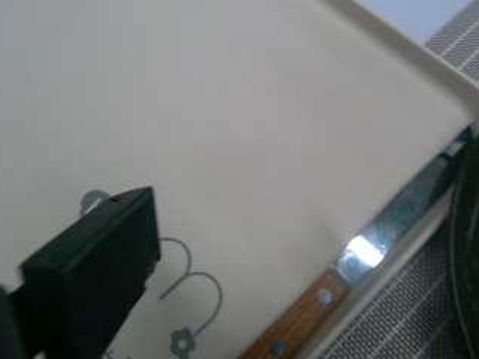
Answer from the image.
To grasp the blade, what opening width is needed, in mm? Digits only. 14
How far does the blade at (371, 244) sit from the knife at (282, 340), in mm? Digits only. 57
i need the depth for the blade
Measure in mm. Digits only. 148
